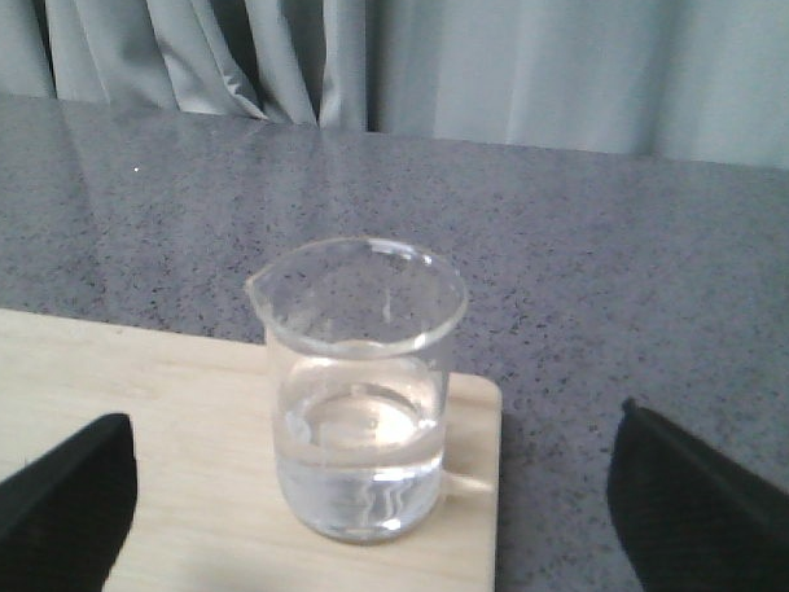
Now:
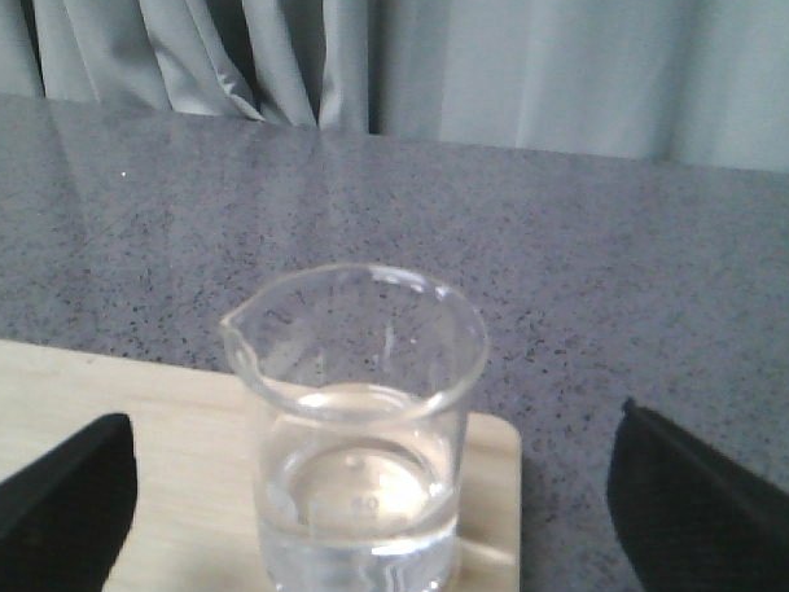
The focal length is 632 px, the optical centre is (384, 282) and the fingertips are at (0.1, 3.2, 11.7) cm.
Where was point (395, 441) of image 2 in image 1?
[390, 388]
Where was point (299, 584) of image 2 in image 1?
[312, 504]
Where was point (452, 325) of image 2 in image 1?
[437, 285]
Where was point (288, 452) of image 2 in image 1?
[301, 397]
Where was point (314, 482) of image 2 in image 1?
[324, 420]
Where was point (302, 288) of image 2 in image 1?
[312, 256]
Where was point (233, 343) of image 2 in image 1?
[258, 300]
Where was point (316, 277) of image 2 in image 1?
[323, 248]
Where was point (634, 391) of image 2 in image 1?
[606, 360]
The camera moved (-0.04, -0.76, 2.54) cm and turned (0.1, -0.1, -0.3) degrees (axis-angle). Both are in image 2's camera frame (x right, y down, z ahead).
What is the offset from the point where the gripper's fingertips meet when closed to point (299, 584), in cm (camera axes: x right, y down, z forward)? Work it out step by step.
Same point in image 1: (312, 504)
Lens distortion: small
Without the rotation = (312, 504) rotated by (-0.1, 0.1, 0.3) degrees = (312, 505)
Shift in y = 505 - 584 = -79 px
Pixels from centre = 505 - 282 = 223 px
Depth = (focal length × move down - pixels from centre × move ahead) / shift = (632 × (-0.76) - 223 × 2.54) / (-79) = (-480.32 - 566.42) / (-79) = -1046.74 / (-79) = 13.2 cm
Right of the camera = (x - centre x) × depth / focal length = (299 - 384) × 13.2 / 632 = -1.8 cm
Down from the camera = (y - centre y) × depth / focal length = (584 - 282) × 13.2 / 632 = 6.3 cm
From the fingertips = (right, down, depth) - fingertips = (-1.8, 6.3, 13.2) - (0.1, 3.2, 11.7) = (-1.9, 3.1, 1.5) cm
Would closing now pinch that exact spot? no
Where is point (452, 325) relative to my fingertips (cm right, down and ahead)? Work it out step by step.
Same point in image 1: (437, 285)
Lens distortion: small
Without the rotation = (437, 285) rotated by (-0.1, 0.1, 0.3) degrees = (438, 286)
Shift in y = 286 - 325 = -39 px
Pixels from centre = 286 - 282 = 4 px
Depth = (focal length × move down - pixels from centre × move ahead) / shift = (632 × (-0.76) - 4 × 2.54) / (-39) = (-480.32 - 10.16) / (-39) = -490.48 / (-39) = 12.6 cm
Right of the camera = (x - centre x) × depth / focal length = (452 - 384) × 12.6 / 632 = 1.4 cm
Down from the camera = (y - centre y) × depth / focal length = (325 - 282) × 12.6 / 632 = 0.9 cm
From the fingertips = (right, down, depth) - fingertips = (1.4, 0.9, 12.6) - (0.1, 3.2, 11.7) = (1.3, -2.3, 0.9) cm
Would closing now pinch that exact spot? no
